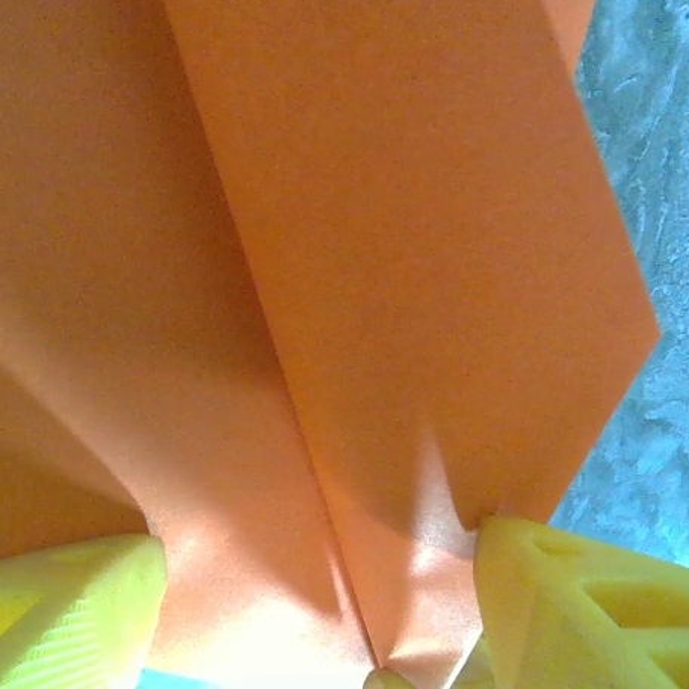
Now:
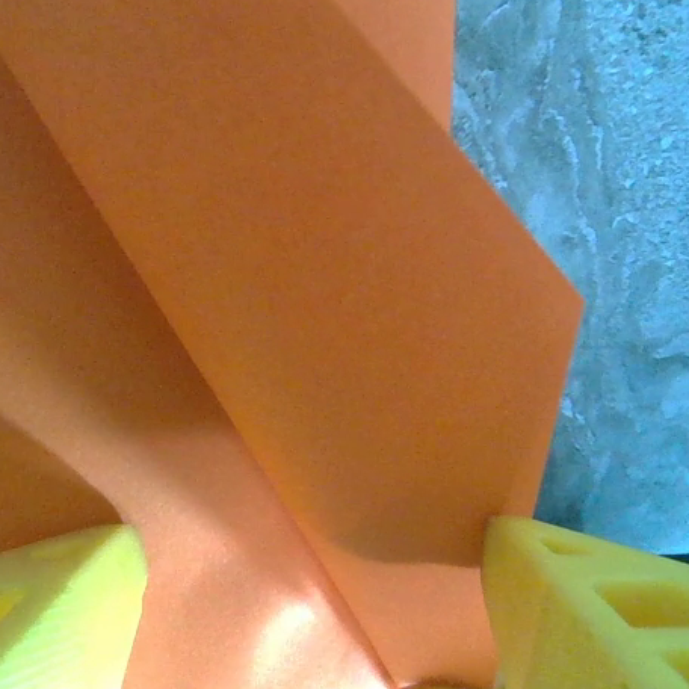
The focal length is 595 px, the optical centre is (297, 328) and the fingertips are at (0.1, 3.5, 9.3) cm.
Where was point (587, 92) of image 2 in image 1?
[667, 171]
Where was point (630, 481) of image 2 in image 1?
[596, 526]
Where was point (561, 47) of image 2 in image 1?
[661, 126]
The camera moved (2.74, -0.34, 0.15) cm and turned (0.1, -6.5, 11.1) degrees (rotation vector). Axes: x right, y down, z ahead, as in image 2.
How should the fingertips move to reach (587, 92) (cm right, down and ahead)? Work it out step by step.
Match in image 1: (667, 171)
Lens distortion: small
Corrected for the turn = (667, 171) rotated by (-0.1, 6.5, -11.1) degrees = (726, 79)
Disparity in x = 726 - 587 = 139 px
Pixels from centre = 726 - 297 = 429 px
Depth = (focal length * move right - pixels from centre * move ahead) / disparity = (595 * 2.74 - 429 * 0.15) / 139 = (1630.3 - 64.35) / 139 = 1565.95 / 139 = 11.3 cm
Right of the camera = (x - centre x) * depth / focal length = (587 - 297) * 11.3 / 595 = 5.5 cm
Down from the camera = (y - centre y) * depth / focal length = (92 - 328) * 11.3 / 595 = -4.5 cm
From the fingertips = (right, down, depth) - fingertips = (5.5, -4.5, 11.3) - (0.1, 3.5, 9.3) = (5.4, -8.0, 2.0) cm
Is that point where the fingertips would close? no
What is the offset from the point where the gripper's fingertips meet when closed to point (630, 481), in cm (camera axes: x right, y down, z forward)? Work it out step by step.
Match in image 1: (596, 526)
Lens distortion: small
Corrected for the turn = (596, 526) rotated by (-0.1, 6.5, -11.1) degrees = (722, 469)
Disparity in x = 722 - 630 = 92 px
Pixels from centre = 722 - 297 = 425 px
Depth = (focal length * move right - pixels from centre * move ahead) / disparity = (595 * 2.74 - 425 * 0.15) / 92 = (1630.3 - 63.75) / 92 = 1566.55 / 92 = 17.0 cm
Right of the camera = (x - centre x) * depth / focal length = (630 - 297) * 17.0 / 595 = 9.5 cm
Down from the camera = (y - centre y) * depth / focal length = (481 - 328) * 17.0 / 595 = 4.4 cm
From the fingertips = (right, down, depth) - fingertips = (9.5, 4.4, 17.0) - (0.1, 3.5, 9.3) = (9.4, 0.9, 7.7) cm
Is that point where the fingertips would close? no
